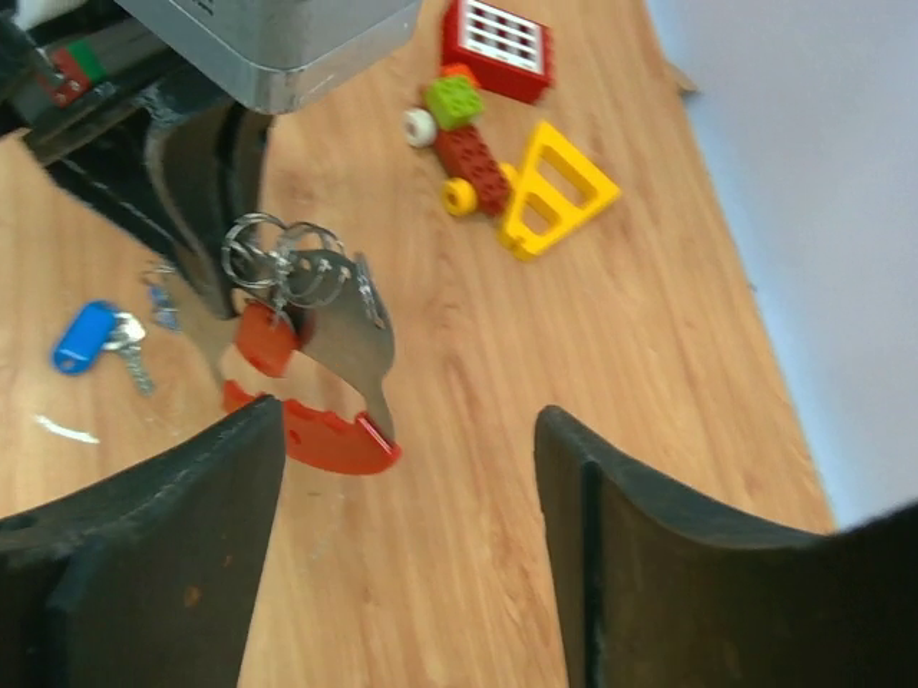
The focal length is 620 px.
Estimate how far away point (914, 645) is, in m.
0.036
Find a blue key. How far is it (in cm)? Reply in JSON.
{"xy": [91, 330], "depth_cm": 35.7}
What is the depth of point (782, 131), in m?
0.579
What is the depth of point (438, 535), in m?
0.412
